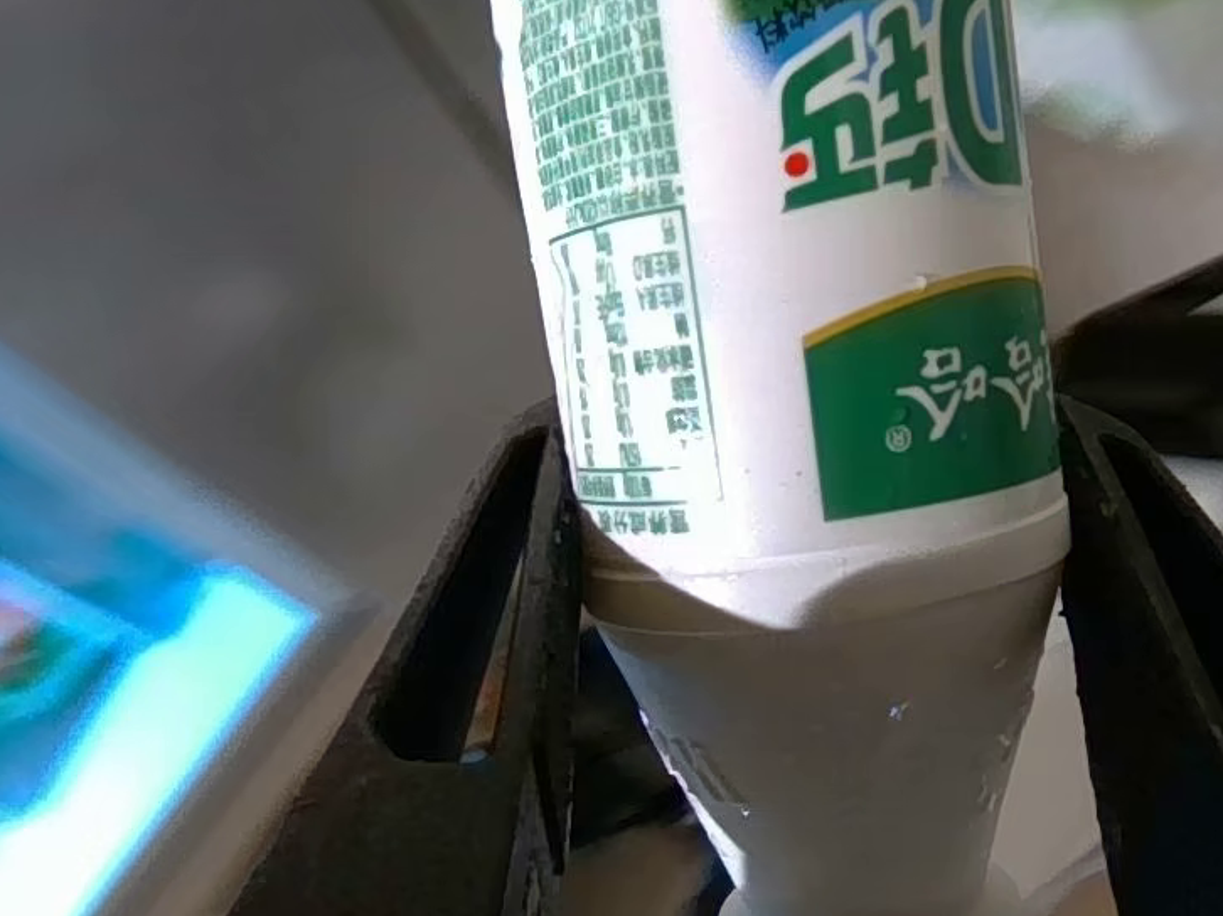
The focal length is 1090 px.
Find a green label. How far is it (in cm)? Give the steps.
Pixel: (930, 378)
Endpoints: (916, 291), (947, 501)
Size in pixels = √((947 - 916)² + (501 - 291)²) = 212 px
True size ≈ 2.0 cm
Depth = focal length × true size / size in pixels = 1090 × 2.0 / 212 = 10.3 cm
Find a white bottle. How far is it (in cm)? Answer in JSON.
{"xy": [750, 4], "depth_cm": 9.8}
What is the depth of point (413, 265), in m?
0.876
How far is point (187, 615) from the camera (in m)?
1.053
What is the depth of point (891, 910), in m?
0.126
